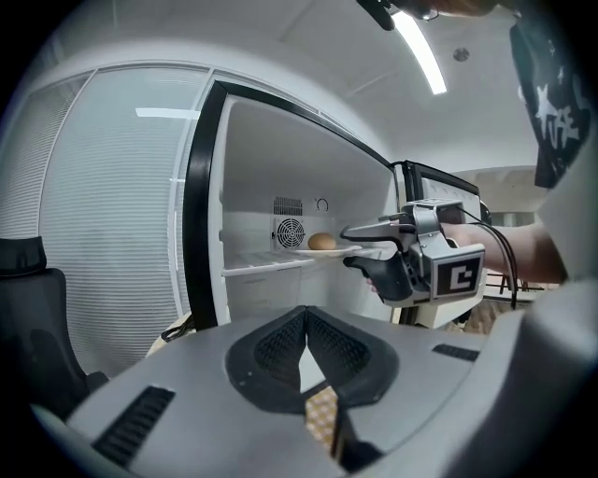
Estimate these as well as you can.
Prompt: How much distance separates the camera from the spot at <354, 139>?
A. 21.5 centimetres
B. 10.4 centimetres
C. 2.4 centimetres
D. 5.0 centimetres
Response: A

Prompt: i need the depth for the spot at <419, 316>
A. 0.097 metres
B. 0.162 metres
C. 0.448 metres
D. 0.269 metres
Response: D

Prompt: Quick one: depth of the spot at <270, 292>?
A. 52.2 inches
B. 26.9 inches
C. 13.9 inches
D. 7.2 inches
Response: C

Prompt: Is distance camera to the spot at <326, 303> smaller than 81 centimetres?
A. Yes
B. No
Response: A

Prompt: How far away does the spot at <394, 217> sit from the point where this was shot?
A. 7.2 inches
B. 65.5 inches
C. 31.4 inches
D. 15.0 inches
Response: A

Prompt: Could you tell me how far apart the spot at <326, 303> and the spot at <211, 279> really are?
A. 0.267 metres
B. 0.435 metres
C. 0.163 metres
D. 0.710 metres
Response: B

